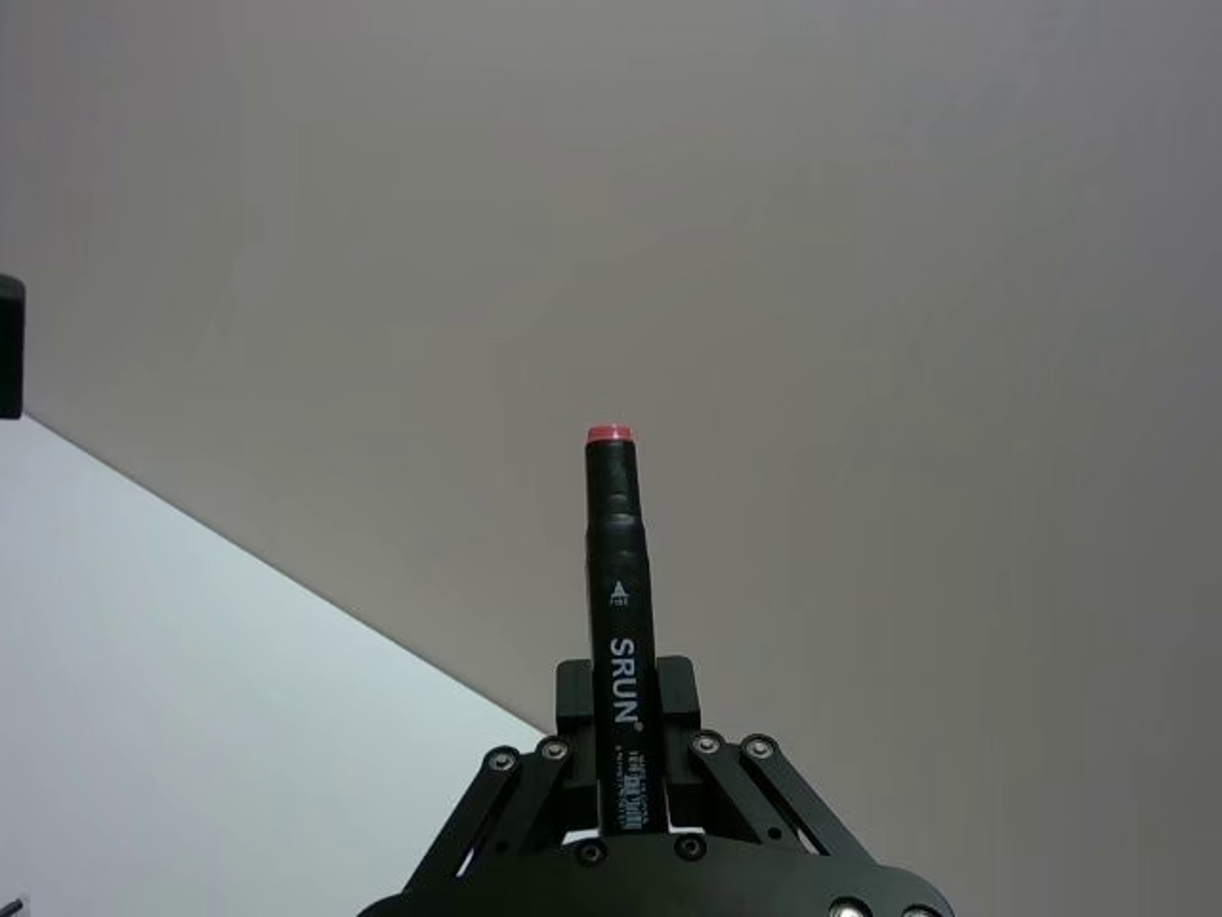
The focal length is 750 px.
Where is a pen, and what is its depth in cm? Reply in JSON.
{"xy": [615, 547], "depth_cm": 16.7}
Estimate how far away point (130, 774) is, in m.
0.38
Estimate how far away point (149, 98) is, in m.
0.53
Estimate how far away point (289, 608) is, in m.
0.54
